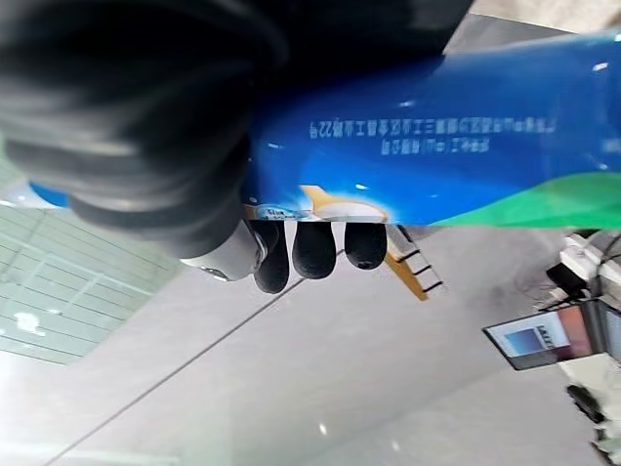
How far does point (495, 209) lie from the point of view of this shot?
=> 8 centimeters.
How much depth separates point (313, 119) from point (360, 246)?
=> 5 centimeters.
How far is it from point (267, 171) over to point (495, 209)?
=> 6 centimeters.
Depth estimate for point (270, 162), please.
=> 8 centimeters.
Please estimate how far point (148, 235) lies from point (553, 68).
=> 9 centimeters.
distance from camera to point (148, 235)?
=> 7 centimeters.
